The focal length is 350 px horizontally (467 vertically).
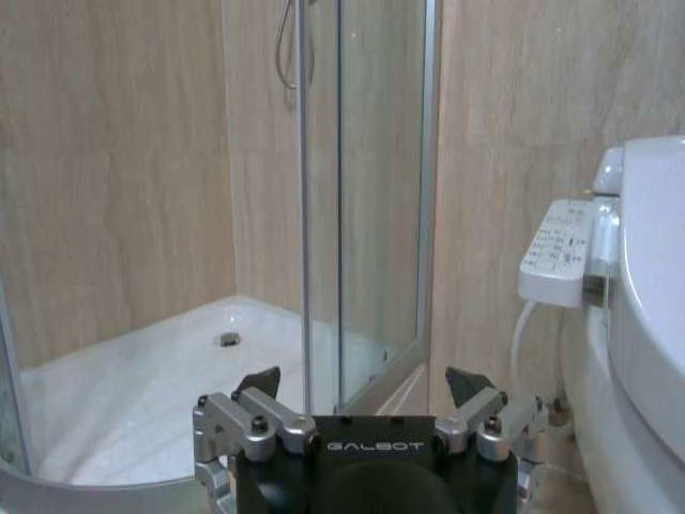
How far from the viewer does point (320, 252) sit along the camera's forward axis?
2.169ft

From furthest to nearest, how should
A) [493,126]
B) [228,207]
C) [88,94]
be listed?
[228,207] > [88,94] > [493,126]

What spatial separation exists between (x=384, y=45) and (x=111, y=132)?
851mm

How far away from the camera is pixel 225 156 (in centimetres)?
136.7

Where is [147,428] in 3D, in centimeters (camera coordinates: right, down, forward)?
(-49.2, 30.8, 84.5)

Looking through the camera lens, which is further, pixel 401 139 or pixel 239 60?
pixel 239 60

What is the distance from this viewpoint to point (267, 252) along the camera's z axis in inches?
52.04

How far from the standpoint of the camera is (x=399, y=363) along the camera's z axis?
0.93 metres

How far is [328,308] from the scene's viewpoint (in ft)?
2.26

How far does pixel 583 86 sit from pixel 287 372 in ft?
3.04

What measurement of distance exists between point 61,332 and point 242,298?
59.2cm

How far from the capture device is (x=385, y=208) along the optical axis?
856 mm

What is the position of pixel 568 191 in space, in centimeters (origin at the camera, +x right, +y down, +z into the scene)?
(50.4, -12.1, 77.9)

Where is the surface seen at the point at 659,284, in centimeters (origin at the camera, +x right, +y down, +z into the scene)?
(27.0, 1.4, 29.5)

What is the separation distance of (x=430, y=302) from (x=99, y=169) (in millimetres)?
1028

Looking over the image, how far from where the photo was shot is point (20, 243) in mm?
899

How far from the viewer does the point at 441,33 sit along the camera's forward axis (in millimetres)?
885

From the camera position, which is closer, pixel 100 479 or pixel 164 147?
pixel 100 479

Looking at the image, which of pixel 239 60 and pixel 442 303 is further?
pixel 239 60

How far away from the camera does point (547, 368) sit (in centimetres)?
85.3

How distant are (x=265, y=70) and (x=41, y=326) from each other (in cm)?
89.3

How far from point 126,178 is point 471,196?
41.05 inches

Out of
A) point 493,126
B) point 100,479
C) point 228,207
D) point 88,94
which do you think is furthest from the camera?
point 228,207
